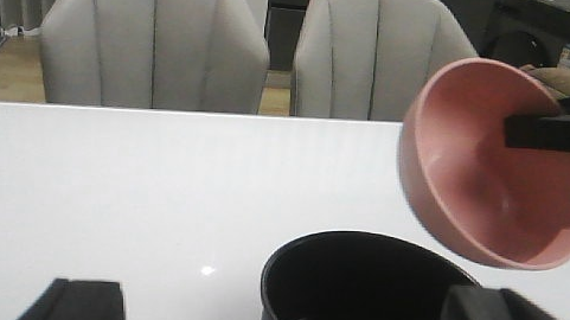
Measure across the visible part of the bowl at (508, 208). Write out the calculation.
Physical size ≈ 13.2 cm
Edges: (440, 72), (544, 268)
Apparent size = √((544 − 440)² + (268 − 72)²) = 222 px
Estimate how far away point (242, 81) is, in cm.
131.4
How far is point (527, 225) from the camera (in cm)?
38.2
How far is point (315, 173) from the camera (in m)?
0.782
